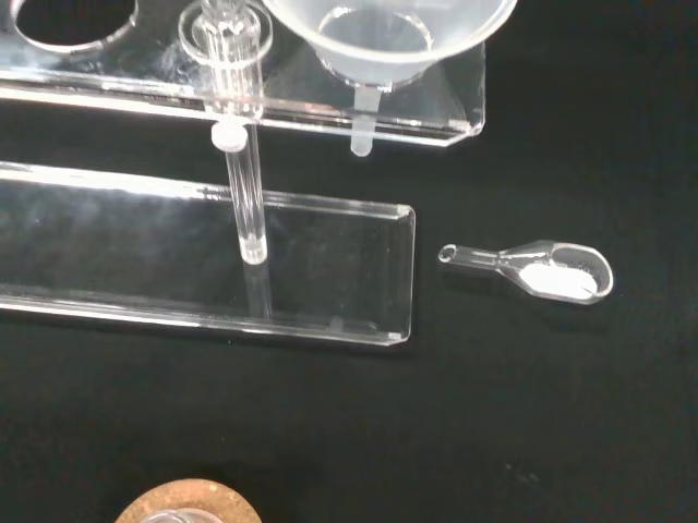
Query: Of the funnel at column 384, row 31 and the point at column 399, row 411, which has the smaller depth?
Result: the funnel at column 384, row 31
Query: Depth-wise, the stand at column 327, row 272 or the point at column 55, row 496: which comes first?
Result: the point at column 55, row 496
Query: how far away is the point at column 77, row 210 from the camera in this shot
Result: 41.9 centimeters
Query: Along the viewing direction, how far away is the point at column 163, row 282?
Result: 40.0 centimeters
Query: If I drew a straight line from the stand at column 327, row 272 to the funnel at column 384, row 31, how long would it be?
Result: 18.1 centimeters
Query: Measure the point at column 163, row 282 to the point at column 169, row 314, straight line.
Result: 2.1 centimeters
Query: Could you estimate how far the point at column 602, row 198 is from the camera?
Result: 45.7 centimeters
Query: Estimate how far from the lens the point at column 169, row 314 is.
Result: 39.2 centimeters
